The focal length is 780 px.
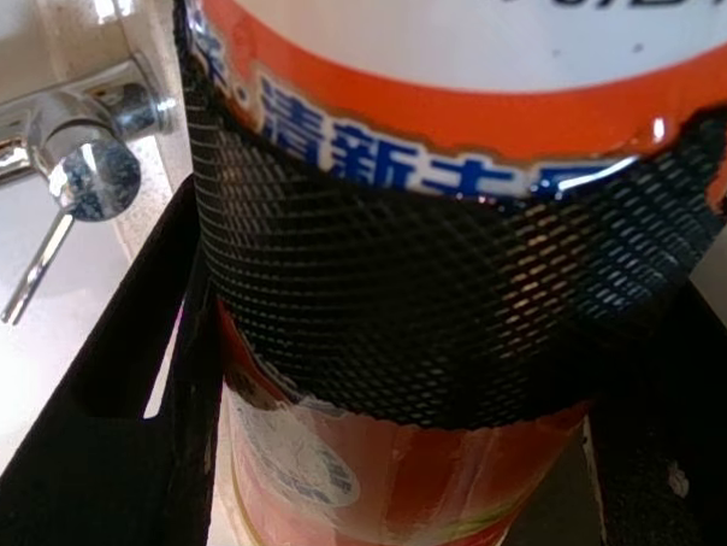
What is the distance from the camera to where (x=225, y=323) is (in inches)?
3.89

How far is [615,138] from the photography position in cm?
6.3

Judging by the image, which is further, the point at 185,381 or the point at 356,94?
the point at 185,381

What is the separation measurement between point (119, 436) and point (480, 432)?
4.0cm

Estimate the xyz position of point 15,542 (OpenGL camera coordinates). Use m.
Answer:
(-0.033, -0.025, -0.073)

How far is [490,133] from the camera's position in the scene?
0.061 meters

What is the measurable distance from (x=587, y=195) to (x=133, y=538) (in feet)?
0.171

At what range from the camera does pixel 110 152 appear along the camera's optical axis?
382 mm

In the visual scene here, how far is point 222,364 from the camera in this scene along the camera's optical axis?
0.355ft

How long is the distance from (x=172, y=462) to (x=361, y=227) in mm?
33

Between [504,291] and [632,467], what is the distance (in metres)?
0.038

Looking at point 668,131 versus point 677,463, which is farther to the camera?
point 677,463

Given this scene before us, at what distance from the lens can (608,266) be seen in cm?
7.4

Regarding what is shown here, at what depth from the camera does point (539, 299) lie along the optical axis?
0.247 ft

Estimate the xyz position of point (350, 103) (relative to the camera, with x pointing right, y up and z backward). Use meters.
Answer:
(-0.001, 0.014, -0.062)

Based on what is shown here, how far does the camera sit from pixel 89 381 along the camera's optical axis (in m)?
0.089

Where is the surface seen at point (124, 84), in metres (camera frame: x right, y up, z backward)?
(-0.136, 0.107, -0.432)

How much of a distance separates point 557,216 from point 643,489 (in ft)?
0.141

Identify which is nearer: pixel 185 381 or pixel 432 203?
pixel 432 203

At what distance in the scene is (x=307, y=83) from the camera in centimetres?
6.2
